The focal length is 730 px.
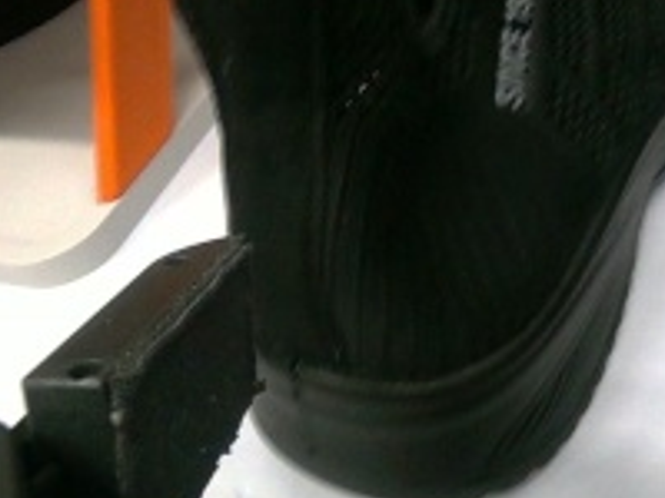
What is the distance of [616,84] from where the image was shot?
0.169 metres

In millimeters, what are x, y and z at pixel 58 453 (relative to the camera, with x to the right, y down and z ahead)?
(-25, 19, 71)

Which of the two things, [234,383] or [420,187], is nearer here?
[234,383]

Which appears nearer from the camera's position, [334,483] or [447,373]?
[447,373]

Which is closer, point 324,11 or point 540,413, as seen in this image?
point 324,11

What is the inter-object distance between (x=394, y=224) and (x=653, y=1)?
0.113 m

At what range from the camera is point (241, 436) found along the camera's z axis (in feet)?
0.626

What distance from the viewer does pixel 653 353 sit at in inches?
6.85

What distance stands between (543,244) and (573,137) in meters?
0.029

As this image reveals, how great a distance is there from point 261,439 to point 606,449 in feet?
0.281

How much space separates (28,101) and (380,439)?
9.58 inches

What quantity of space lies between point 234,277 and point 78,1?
0.340m

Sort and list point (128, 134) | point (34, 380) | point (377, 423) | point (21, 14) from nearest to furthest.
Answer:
point (34, 380) < point (377, 423) < point (128, 134) < point (21, 14)

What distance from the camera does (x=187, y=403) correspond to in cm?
8.3

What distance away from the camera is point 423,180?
136 millimetres

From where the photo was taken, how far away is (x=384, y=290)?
13.2cm

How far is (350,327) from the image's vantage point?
135 millimetres

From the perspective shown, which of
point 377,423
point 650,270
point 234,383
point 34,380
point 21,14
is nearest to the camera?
point 34,380

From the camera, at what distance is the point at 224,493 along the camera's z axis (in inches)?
7.11

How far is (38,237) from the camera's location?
254 millimetres

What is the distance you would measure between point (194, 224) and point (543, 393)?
144mm

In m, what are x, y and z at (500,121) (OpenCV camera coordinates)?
(0.037, -0.028, 0.153)

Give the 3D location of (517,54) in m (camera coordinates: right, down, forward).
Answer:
(0.043, -0.045, 0.163)
